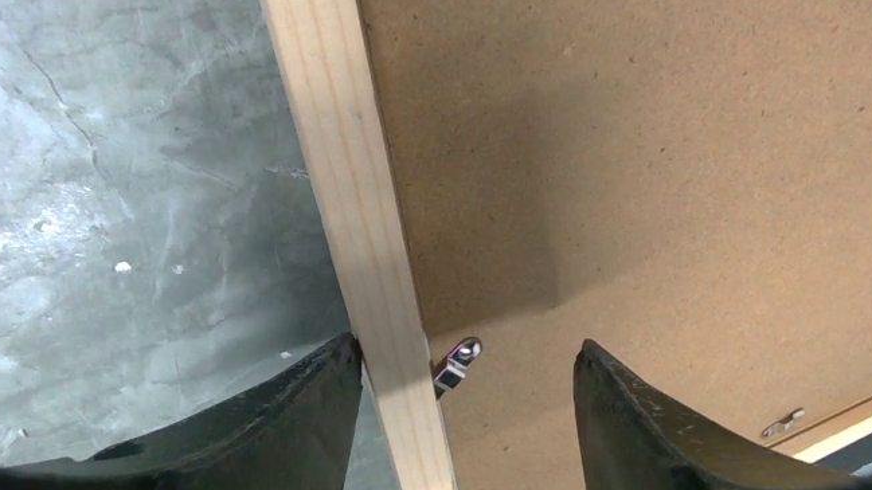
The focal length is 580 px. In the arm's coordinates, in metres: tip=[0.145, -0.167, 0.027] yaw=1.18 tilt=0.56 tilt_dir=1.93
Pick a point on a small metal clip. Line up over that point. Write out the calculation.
Small metal clip: at (462, 355)
Spot straight below the gripper: (453, 326)
Offset right in the image ~ 0.003 m
Offset up in the image ~ -0.010 m
Image right, in the arm's axes = (cos(yaw), sin(yaw)) = (cos(1.18), sin(1.18)) = (0.381, 0.925)
Image up, in the arm's axes = (-sin(yaw), cos(yaw)) = (-0.925, 0.381)
Move = offset right * image right + offset up * image up = 0.003 * (0.381, 0.925) + (-0.010) * (-0.925, 0.381) = (0.010, -0.001) m
New position = tip + move = (0.145, -0.167) + (0.010, -0.001) = (0.155, -0.168) m
Distance to move = sqrt(0.010**2 + (-0.001)**2) = 0.010 m
Already lined up (within 0.02 m)? 0.010 < 0.02, so yes
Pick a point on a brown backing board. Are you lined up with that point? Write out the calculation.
Brown backing board: at (724, 155)
Spot straight below the gripper: (453, 326)
Offset right in the image ~ 0.083 m
Offset up in the image ~ 0.038 m
Image right, in the arm's axes = (cos(yaw), sin(yaw)) = (cos(1.18), sin(1.18)) = (0.381, 0.925)
Image up, in the arm's axes = (-sin(yaw), cos(yaw)) = (-0.925, 0.381)
Move = offset right * image right + offset up * image up = 0.083 * (0.381, 0.925) + 0.038 * (-0.925, 0.381) = (-0.004, 0.091) m
New position = tip + move = (0.145, -0.167) + (-0.004, 0.091) = (0.141, -0.076) m
Distance to move = sqrt((-0.004)**2 + 0.091**2) = 0.091 m
Lined up (within 0.02 m)? 0.091 >= 0.02, so no
